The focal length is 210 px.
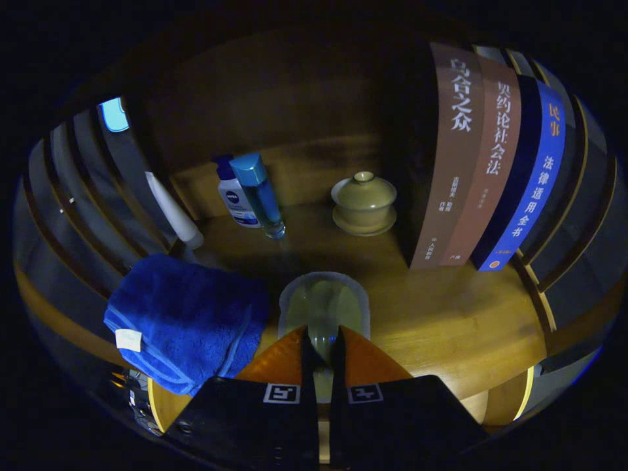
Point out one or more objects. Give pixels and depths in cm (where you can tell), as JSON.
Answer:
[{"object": "lidded tea bowl", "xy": [364, 204], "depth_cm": 23.5}, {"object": "clear glass cup", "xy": [324, 304]}, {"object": "white tube", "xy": [173, 209], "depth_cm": 26.9}, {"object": "folded blue towel", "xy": [183, 320], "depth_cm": 15.7}, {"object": "tabletop", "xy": [458, 327], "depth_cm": 16.1}]

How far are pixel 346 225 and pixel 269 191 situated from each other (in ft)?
0.359

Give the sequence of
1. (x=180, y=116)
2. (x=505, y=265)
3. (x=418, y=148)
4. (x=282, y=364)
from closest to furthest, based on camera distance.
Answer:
1. (x=282, y=364)
2. (x=418, y=148)
3. (x=505, y=265)
4. (x=180, y=116)

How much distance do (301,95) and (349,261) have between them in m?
0.252

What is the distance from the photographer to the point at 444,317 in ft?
0.569

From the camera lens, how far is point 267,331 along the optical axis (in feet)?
0.662

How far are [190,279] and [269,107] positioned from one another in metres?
0.255

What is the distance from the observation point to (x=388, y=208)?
0.249m

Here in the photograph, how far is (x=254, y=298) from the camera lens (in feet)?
0.634

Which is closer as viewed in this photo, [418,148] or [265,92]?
[418,148]

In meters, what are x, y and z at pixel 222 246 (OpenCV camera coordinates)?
(-0.145, 0.018, 0.316)

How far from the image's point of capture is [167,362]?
125mm

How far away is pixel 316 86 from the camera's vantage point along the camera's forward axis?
205 millimetres

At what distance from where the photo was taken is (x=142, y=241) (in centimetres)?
25.0

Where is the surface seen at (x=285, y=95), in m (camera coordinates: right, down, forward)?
(-0.039, -0.206, 0.215)

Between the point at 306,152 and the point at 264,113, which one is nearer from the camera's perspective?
the point at 264,113

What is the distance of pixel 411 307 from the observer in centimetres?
19.3

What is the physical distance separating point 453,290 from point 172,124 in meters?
0.465
